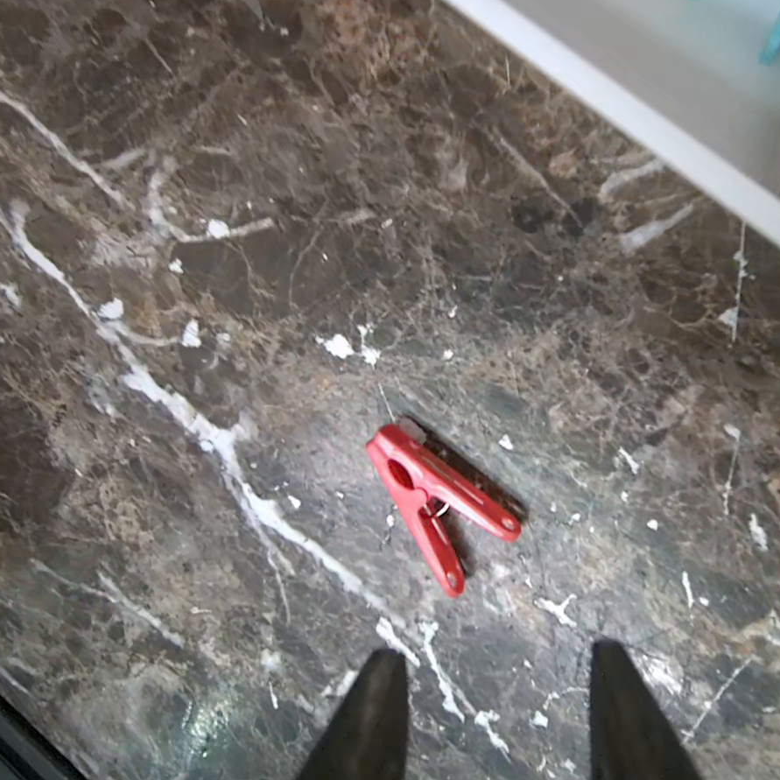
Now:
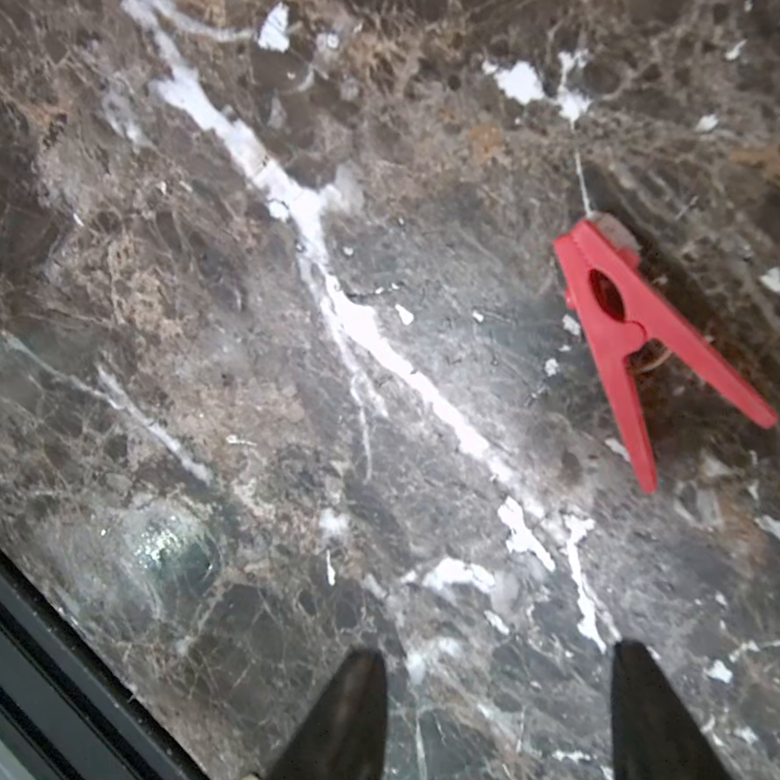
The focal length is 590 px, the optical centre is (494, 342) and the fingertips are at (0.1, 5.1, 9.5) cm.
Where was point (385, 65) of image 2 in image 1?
[259, 346]
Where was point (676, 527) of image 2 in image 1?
[487, 617]
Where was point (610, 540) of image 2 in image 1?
[450, 635]
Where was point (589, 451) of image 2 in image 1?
[424, 574]
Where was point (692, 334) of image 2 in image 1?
[465, 485]
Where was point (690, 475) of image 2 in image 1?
[488, 579]
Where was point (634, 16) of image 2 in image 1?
[394, 300]
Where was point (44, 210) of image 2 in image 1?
[55, 469]
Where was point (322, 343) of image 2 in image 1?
[245, 530]
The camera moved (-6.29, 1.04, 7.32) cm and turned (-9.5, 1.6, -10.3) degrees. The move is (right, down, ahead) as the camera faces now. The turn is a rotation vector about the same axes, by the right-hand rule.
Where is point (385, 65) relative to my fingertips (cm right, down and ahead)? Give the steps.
Match in image 1: (259, 346)
Lens distortion: small
Without the rotation = (259, 346) rotated by (9.5, -1.6, 10.3) degrees = (247, 202)
Shift in x = 247 - 385 = -138 px
Pixels from centre = 247 - 494 = -247 px
Depth = (focal length × move right - pixels from centre × move ahead) / shift = (590 × (-6.29) - (-247) × 7.32) / (-138) = (-3711.1 - (-1808.04)) / (-138) = -1903.06 / (-138) = 13.8 cm
Right of the camera ≈ -2.6 cm
Down from the camera ≈ -6.1 cm
Offset = (right, down, depth) - fingertips = (-2.6, -6.1, 13.8) - (0.1, 5.1, 9.5) = (-2.7, -11.2, 4.3) cm
If I closed now, would that point be between the fingertips? no
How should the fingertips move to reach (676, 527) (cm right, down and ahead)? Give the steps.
Match in image 1: (487, 617)
Lens distortion: small
Without the rotation = (487, 617) rotated by (9.5, -1.6, 10.3) degrees = (434, 500)
Shift in x = 434 - 676 = -242 px
Pixels from centre = 434 - 494 = -60 px
Depth = (focal length × move right - pixels from centre × move ahead) / shift = (590 × (-6.29) - (-60) × 7.32) / (-242) = (-3711.1 - (-439.2)) / (-242) = -3271.9 / (-242) = 13.5 cm
Right of the camera ≈ 4.2 cm
Down from the camera ≈ 3.9 cm
Offset = (right, down, depth) - fingertips = (4.2, 3.9, 13.5) - (0.1, 5.1, 9.5) = (4.1, -1.2, 4.0) cm
If I closed now, would that point be between the fingertips? no
